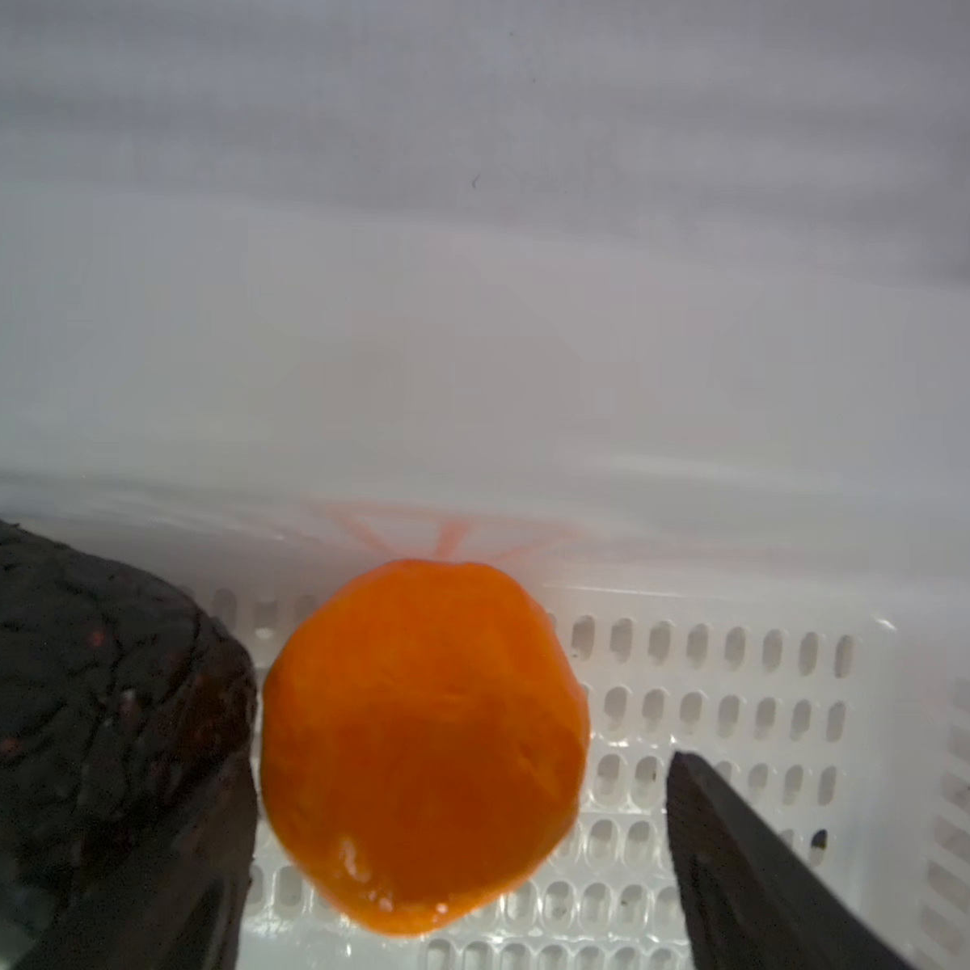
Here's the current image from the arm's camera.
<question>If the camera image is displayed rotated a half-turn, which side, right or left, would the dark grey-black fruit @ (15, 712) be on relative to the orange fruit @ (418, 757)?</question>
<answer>Right.</answer>
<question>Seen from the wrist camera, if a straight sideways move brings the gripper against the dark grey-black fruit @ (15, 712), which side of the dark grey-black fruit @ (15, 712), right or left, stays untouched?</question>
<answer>Left.</answer>
